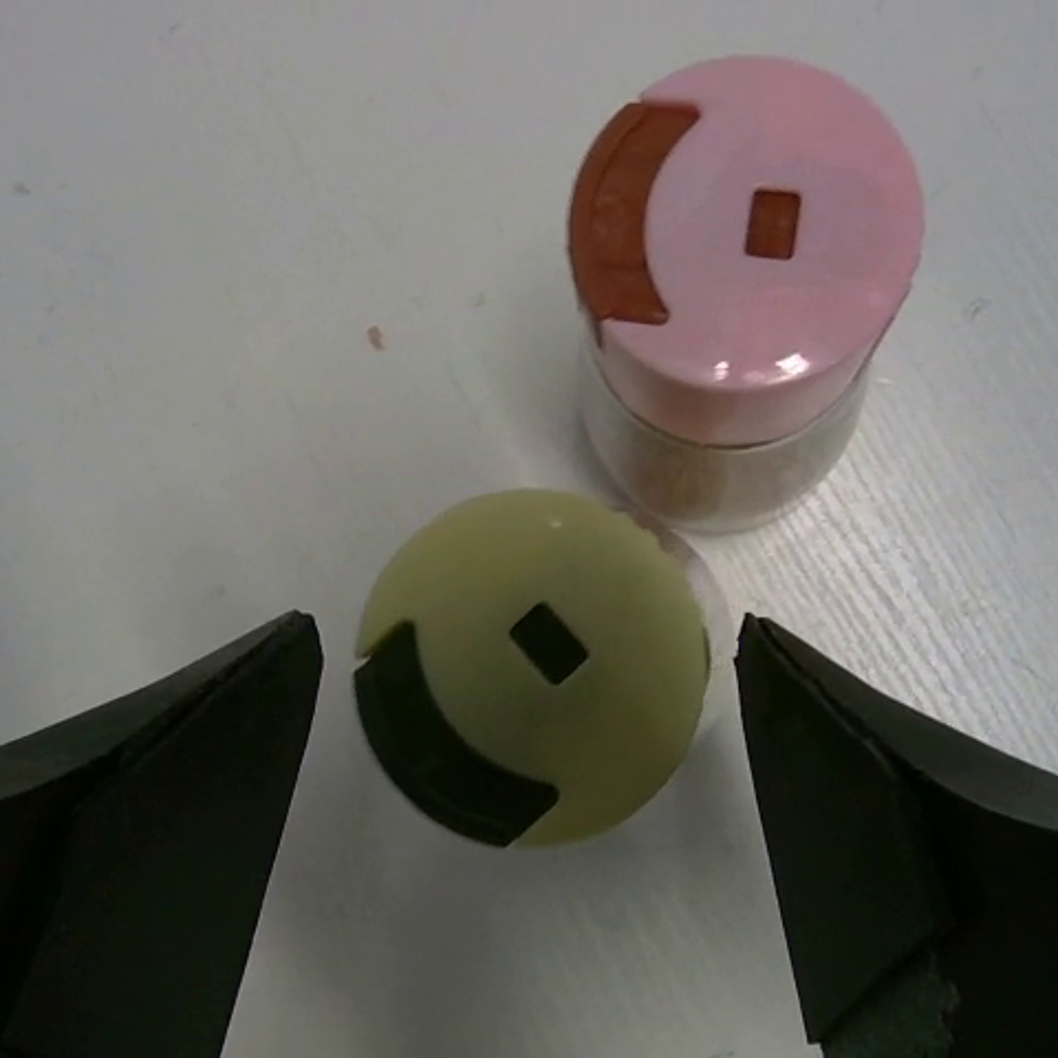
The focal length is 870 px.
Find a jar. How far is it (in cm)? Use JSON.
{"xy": [746, 236], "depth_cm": 11.1}
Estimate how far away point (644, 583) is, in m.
0.114
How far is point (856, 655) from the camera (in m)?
0.207
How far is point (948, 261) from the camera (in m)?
0.212
